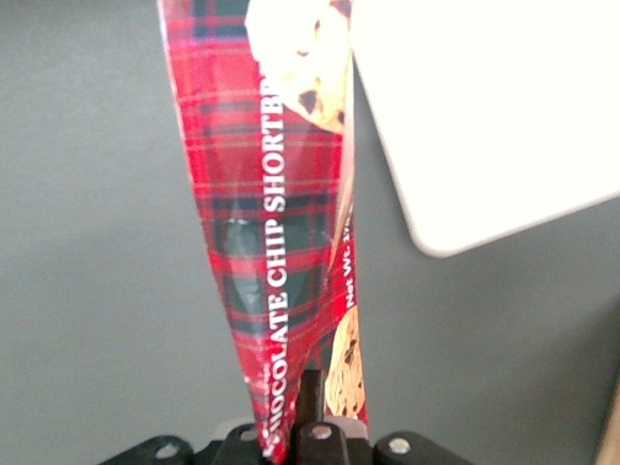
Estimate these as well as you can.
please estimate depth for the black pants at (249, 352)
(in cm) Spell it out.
black pants not found

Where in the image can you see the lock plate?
not in the image

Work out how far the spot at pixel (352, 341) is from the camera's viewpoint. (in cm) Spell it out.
seventeen centimetres

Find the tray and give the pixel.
(522, 96)

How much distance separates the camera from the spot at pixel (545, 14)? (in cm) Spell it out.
forty-three centimetres

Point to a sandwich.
sandwich not found

